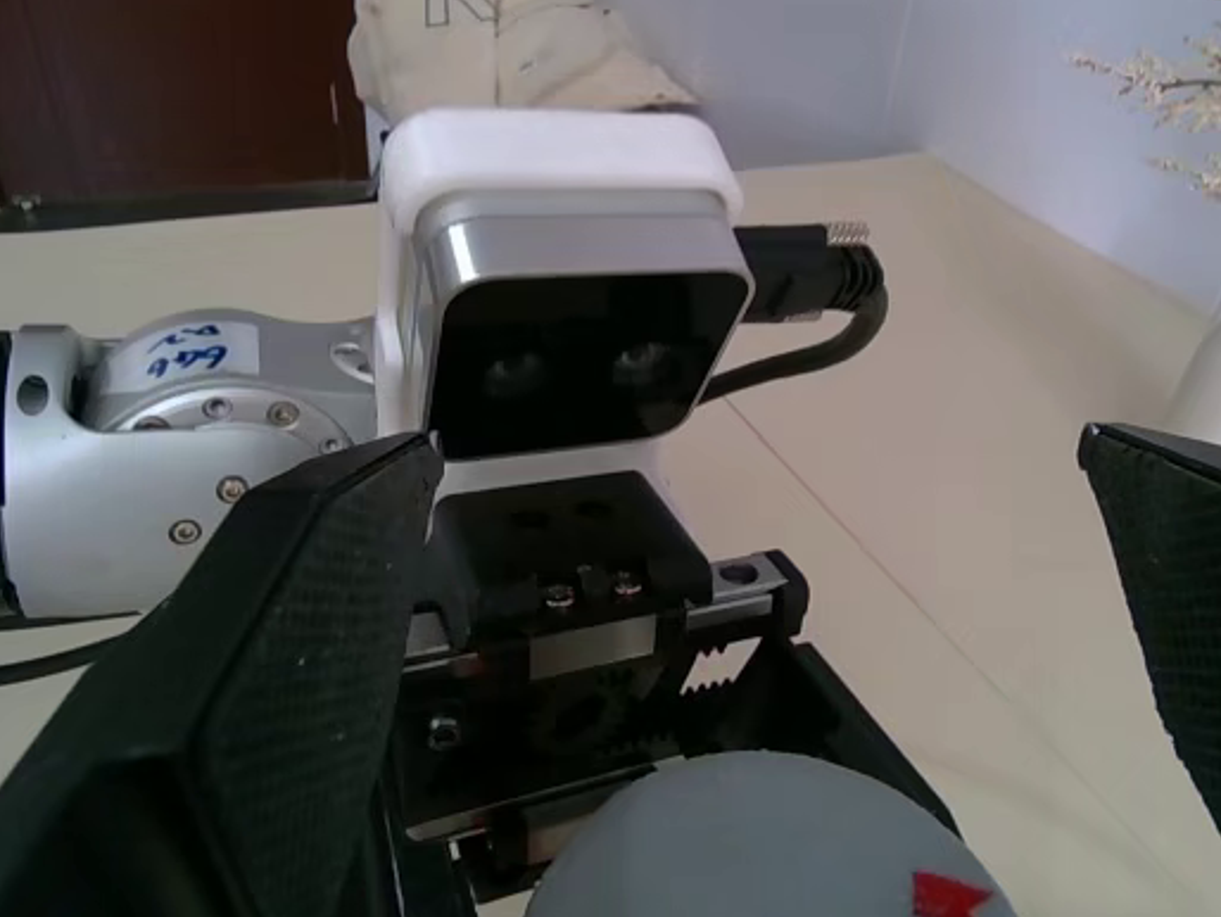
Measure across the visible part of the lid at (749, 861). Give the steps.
True size ≈ 4.0 cm
Opposite edges: (557, 861), (979, 861)
Size in pixels = 979 − 557 = 422 px
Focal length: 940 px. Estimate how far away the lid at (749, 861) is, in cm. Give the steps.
Depth = focal length × true size / size in pixels = 940 × 4.0 / 422 = 8.9 cm
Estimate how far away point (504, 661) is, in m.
0.129
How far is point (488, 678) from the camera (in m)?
0.130
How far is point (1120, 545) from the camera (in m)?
0.097
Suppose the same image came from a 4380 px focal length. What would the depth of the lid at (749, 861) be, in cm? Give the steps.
Depth = focal length × true size / size in pixels = 4380 × 4.0 / 422 = 41.5 cm
